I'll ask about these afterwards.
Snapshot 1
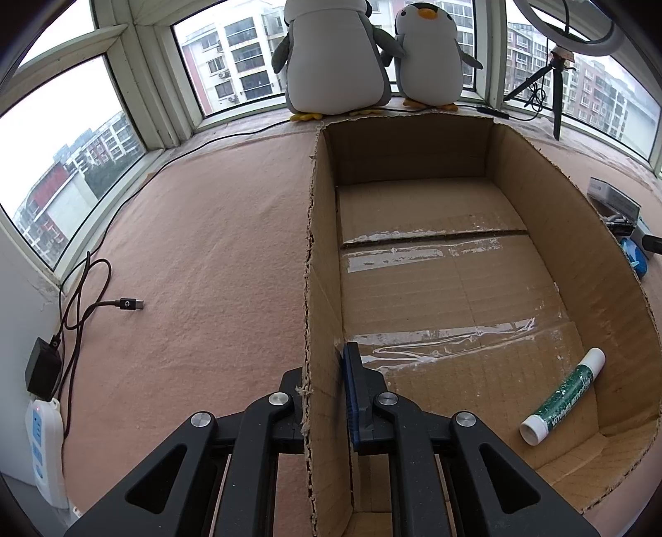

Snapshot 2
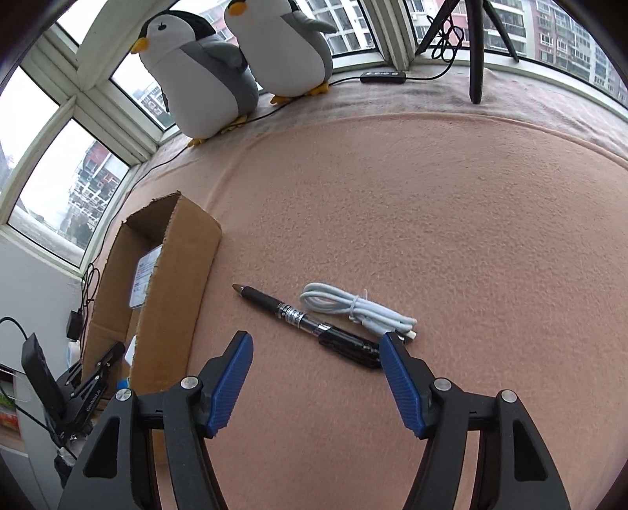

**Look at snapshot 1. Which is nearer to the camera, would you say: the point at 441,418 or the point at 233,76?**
the point at 441,418

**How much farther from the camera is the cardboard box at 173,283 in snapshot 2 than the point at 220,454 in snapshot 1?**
4.5 inches

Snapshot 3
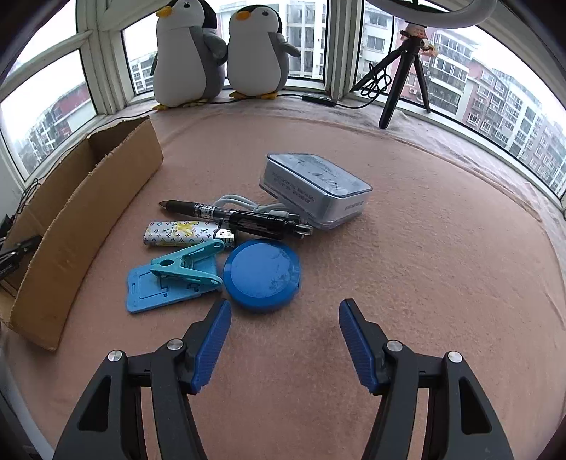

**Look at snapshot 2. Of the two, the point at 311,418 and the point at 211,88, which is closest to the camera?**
the point at 311,418

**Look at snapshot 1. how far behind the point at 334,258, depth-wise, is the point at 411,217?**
about 1.2 inches

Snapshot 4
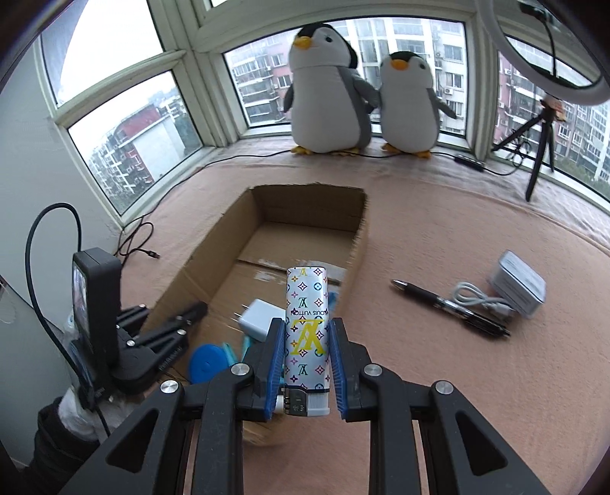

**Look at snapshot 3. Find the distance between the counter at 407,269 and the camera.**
about 5.9 inches

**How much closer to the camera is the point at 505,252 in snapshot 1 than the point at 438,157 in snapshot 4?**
9.4 inches

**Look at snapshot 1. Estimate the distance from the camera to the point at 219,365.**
about 5.6 inches

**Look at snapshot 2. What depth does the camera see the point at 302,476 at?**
about 4.8 inches

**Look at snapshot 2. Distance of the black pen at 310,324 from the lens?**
about 6.1 inches

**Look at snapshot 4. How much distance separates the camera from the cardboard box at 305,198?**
about 11.4 inches

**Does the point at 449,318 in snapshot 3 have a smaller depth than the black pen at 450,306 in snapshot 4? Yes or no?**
yes

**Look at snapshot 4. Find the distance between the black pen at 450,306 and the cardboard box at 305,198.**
about 8.3 inches

